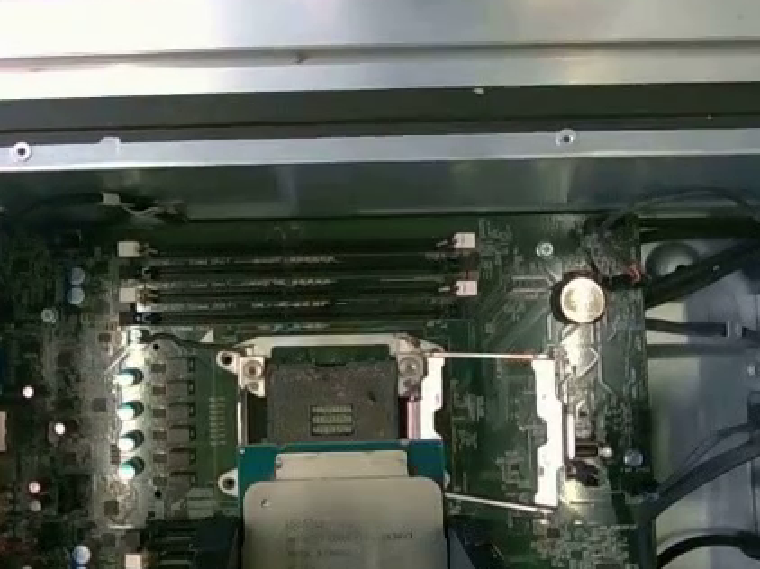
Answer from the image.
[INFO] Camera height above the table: 342 mm
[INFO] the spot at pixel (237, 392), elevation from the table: 16 mm
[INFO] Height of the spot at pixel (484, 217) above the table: 16 mm
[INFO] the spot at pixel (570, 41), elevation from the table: 0 mm
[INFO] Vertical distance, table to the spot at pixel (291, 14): 0 mm
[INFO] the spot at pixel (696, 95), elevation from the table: 167 mm
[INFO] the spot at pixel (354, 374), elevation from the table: 19 mm
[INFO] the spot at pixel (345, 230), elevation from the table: 18 mm
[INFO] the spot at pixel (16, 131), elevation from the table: 166 mm
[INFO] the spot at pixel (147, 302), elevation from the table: 27 mm
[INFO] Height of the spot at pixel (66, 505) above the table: 20 mm
